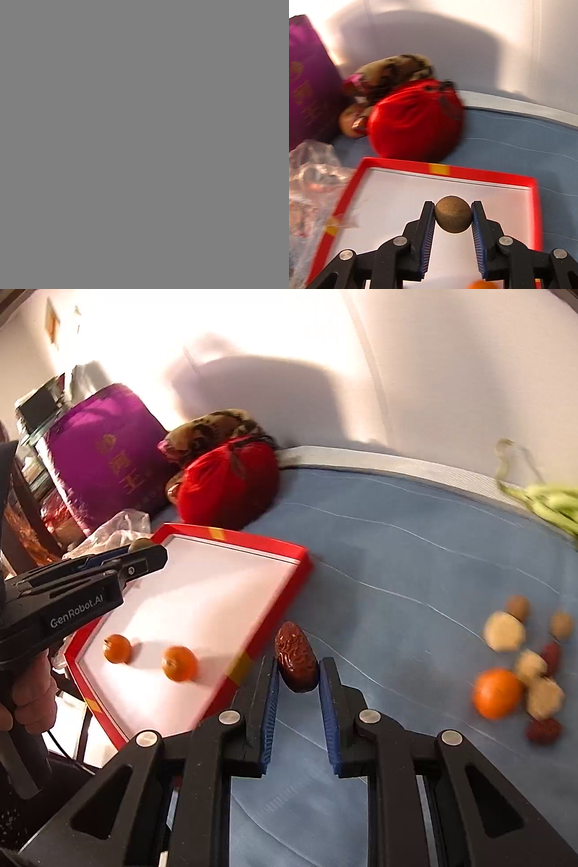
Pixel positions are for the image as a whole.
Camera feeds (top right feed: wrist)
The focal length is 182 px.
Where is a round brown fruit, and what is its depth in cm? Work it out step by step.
Pixel: (453, 214)
Endpoints: (444, 197), (462, 232)
Size in pixels = √((462 − 444)² + (232 − 197)²) = 39 px
Real size ≈ 2.5 cm
Distance = focal length × real size / size in pixels = 182 × 2.5 / 39 = 11.7 cm
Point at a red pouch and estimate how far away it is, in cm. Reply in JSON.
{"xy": [414, 123], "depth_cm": 25.7}
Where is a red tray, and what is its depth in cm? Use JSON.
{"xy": [535, 202], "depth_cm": 21.2}
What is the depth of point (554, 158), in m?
0.272
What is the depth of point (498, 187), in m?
0.251
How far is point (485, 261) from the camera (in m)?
0.071
